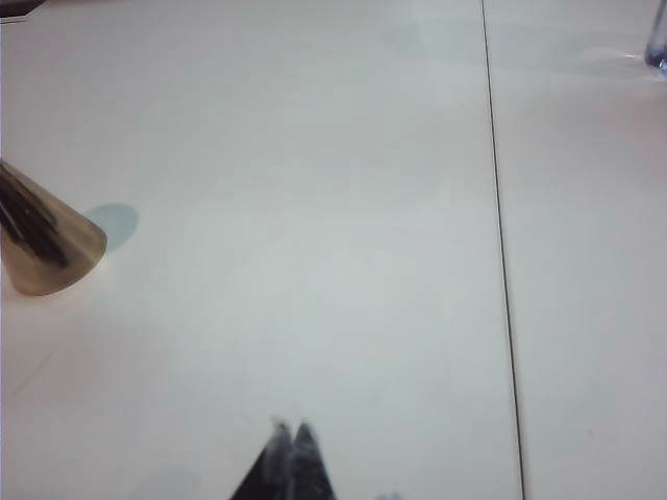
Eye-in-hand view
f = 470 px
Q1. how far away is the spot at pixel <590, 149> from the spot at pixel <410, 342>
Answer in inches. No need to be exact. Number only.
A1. 6

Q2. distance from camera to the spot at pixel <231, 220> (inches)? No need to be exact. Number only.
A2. 10

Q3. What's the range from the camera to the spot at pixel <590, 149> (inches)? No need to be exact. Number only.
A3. 10

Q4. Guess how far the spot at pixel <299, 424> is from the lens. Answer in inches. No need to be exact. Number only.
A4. 7

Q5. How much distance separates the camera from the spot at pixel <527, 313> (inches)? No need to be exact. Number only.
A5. 8

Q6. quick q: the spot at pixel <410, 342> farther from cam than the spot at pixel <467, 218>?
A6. No

